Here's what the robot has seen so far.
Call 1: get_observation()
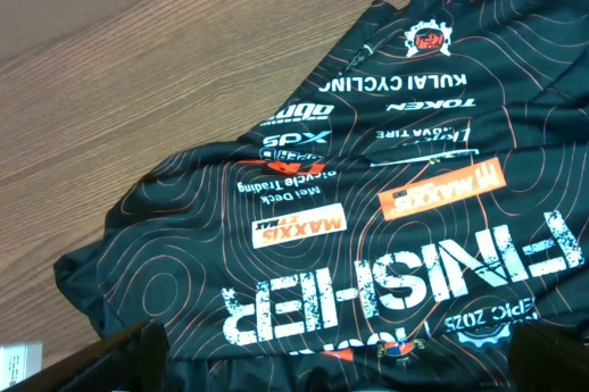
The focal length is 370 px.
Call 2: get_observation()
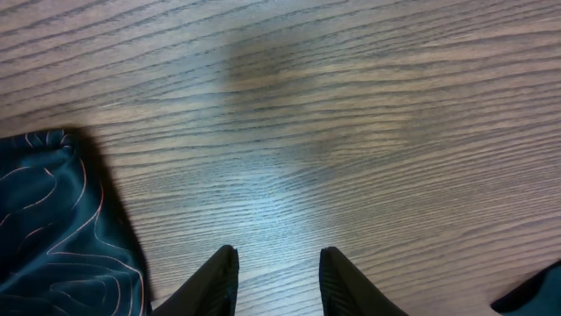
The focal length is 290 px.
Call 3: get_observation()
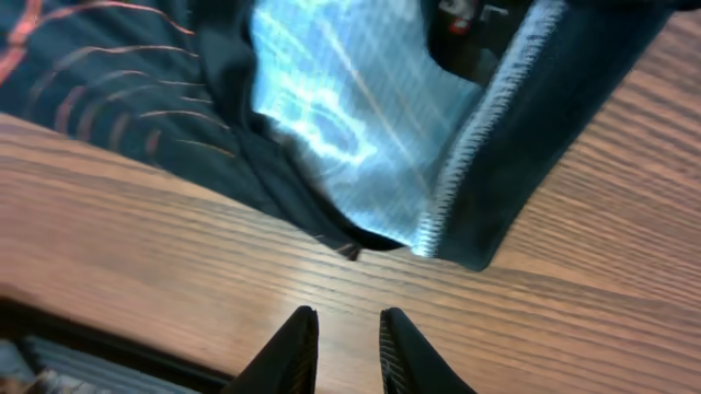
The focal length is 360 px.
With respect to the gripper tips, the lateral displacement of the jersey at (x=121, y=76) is 3.4 inches left.
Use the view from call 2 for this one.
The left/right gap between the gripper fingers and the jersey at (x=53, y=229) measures 6.5 inches left.
